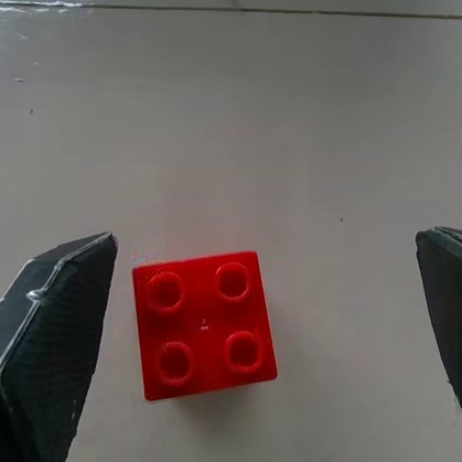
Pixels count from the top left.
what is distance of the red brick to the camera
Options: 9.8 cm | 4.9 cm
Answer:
9.8 cm
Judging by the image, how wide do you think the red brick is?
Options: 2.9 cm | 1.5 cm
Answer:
2.9 cm
